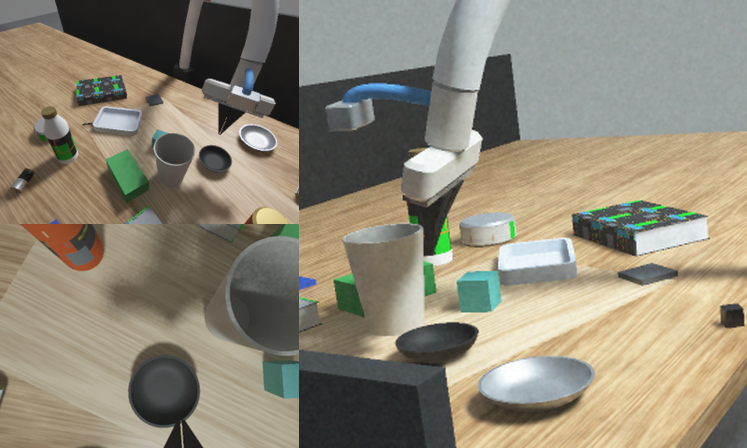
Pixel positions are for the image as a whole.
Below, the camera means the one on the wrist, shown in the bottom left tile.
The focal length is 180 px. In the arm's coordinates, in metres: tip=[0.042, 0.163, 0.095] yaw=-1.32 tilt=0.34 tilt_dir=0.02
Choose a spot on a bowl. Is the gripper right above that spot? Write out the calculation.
Bowl: at (164, 391)
Spot straight below the gripper: (170, 388)
Offset right in the picture ≈ -0.008 m
Offset up in the picture ≈ -0.003 m
Picture right, in the arm's axes = (cos(yaw), sin(yaw)) = (cos(-1.32), sin(-1.32)) = (0.248, -0.969)
Picture up, in the arm's axes = (-sin(yaw), cos(yaw)) = (0.969, 0.248)
Move = offset right * picture right + offset up * picture up = -0.008 * (0.248, -0.969) + (-0.003) * (0.969, 0.248) = (-0.005, 0.007) m
Target = tip + move = (0.042, 0.163) + (-0.005, 0.007) = (0.037, 0.170) m
Distance to move = sqrt((-0.005)^2 + 0.007^2) = 0.009 m
Lined up (within 0.02 m)? 0.009 < 0.02, so yes
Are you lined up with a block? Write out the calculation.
Block: at (289, 378)
Spot straight below the gripper: (170, 388)
Offset right in the picture ≈ 0.131 m
Offset up in the picture ≈ 0.014 m
Picture right, in the arm's axes = (cos(yaw), sin(yaw)) = (cos(-1.32), sin(-1.32)) = (0.248, -0.969)
Picture up, in the arm's axes = (-sin(yaw), cos(yaw)) = (0.969, 0.248)
Move = offset right * picture right + offset up * picture up = 0.131 * (0.248, -0.969) + 0.014 * (0.969, 0.248) = (0.046, -0.123) m
Target = tip + move = (0.042, 0.163) + (0.046, -0.123) = (0.088, 0.040) m
Distance to move = sqrt(0.046^2 + (-0.123)^2) = 0.131 m
Lined up (within 0.02 m)? 0.131 >= 0.02, so no
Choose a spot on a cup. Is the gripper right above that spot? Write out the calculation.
Cup: at (276, 298)
Spot straight below the gripper: (170, 388)
Offset right in the picture ≈ 0.109 m
Offset up in the picture ≈ 0.101 m
Picture right, in the arm's axes = (cos(yaw), sin(yaw)) = (cos(-1.32), sin(-1.32)) = (0.248, -0.969)
Picture up, in the arm's axes = (-sin(yaw), cos(yaw)) = (0.969, 0.248)
Move = offset right * picture right + offset up * picture up = 0.109 * (0.248, -0.969) + 0.101 * (0.969, 0.248) = (0.125, -0.081) m
Target = tip + move = (0.042, 0.163) + (0.125, -0.081) = (0.167, 0.082) m
Distance to move = sqrt(0.125^2 + (-0.081)^2) = 0.149 m
Lined up (within 0.02 m)? 0.149 >= 0.02, so no
